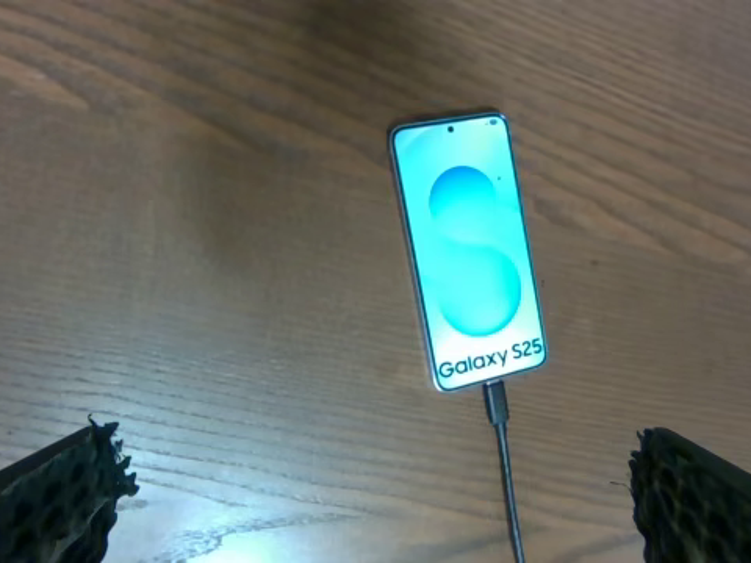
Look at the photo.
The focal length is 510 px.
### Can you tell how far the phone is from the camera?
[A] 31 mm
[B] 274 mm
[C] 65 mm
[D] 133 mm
B

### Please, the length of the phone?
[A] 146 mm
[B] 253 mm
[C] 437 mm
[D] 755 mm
A

